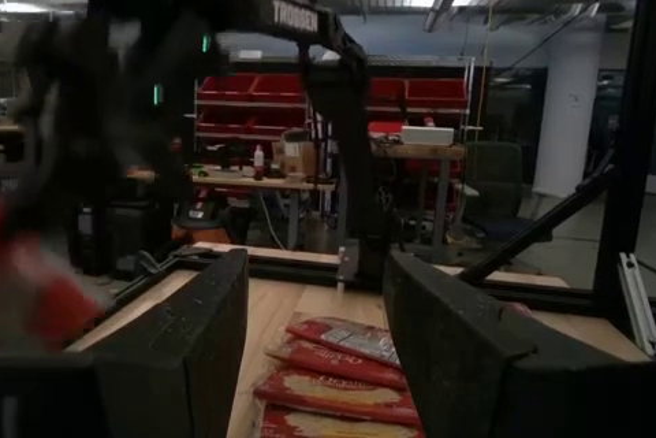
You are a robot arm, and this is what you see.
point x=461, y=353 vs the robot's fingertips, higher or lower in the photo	lower
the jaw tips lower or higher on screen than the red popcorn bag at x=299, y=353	higher
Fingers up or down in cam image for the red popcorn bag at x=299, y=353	down
